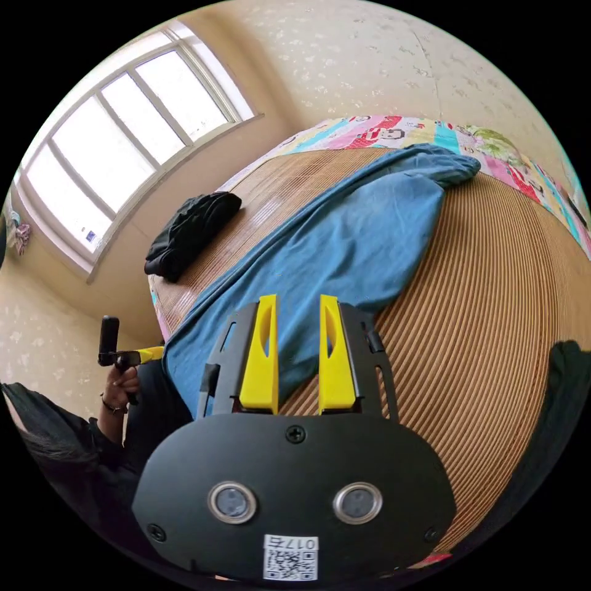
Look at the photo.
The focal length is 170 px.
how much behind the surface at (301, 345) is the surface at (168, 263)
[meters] The depth gap between the surface at (301, 345) and the farther surface at (168, 263) is 0.157 metres.
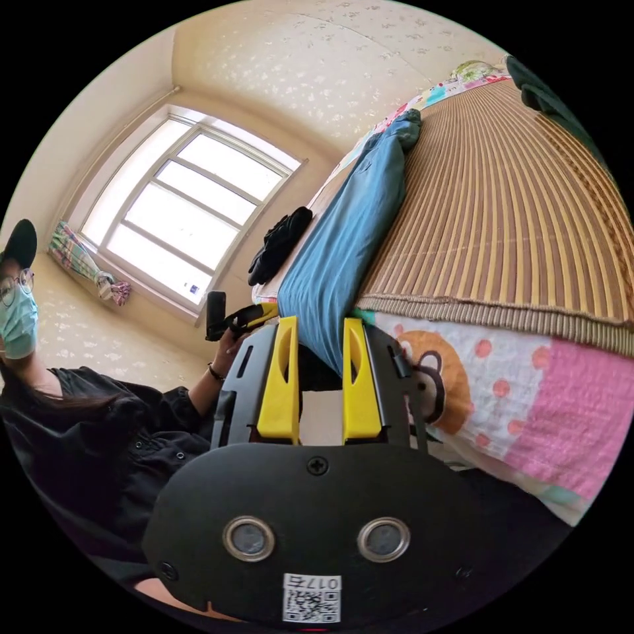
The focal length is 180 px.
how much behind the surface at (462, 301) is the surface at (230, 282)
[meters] The depth gap between the surface at (462, 301) and the farther surface at (230, 282) is 1.138 metres.
